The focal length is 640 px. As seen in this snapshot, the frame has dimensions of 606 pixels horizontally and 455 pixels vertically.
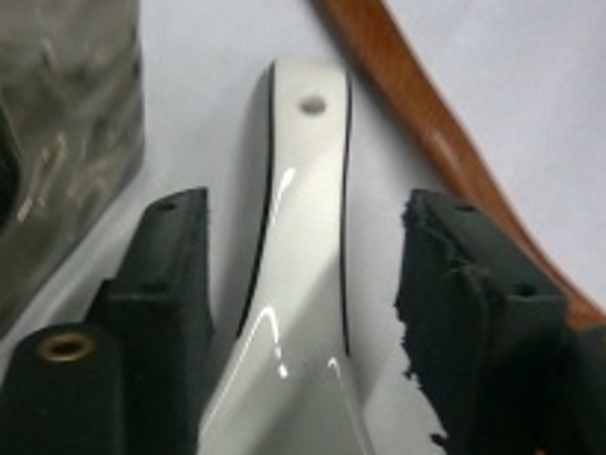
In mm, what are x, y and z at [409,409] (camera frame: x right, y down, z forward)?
(18, 32, 115)

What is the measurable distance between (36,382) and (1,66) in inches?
1.31

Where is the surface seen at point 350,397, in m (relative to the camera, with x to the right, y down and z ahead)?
(0.007, 0.026, 0.099)

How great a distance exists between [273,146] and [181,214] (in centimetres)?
3.3

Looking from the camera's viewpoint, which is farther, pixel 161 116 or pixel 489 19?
pixel 489 19

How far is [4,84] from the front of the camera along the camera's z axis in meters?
0.068

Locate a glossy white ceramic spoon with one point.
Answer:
(305, 199)

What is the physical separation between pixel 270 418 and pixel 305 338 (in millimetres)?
16

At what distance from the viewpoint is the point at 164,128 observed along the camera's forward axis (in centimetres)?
13.1

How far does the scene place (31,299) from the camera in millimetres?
106

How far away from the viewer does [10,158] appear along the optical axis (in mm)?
77

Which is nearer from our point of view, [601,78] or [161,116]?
[161,116]

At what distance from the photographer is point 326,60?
0.481ft

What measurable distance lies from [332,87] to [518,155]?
4.5 cm

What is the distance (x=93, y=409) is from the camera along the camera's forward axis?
0.194ft

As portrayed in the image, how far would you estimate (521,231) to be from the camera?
117 millimetres

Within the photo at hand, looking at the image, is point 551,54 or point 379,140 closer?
point 379,140

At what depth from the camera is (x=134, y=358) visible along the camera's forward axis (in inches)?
2.83
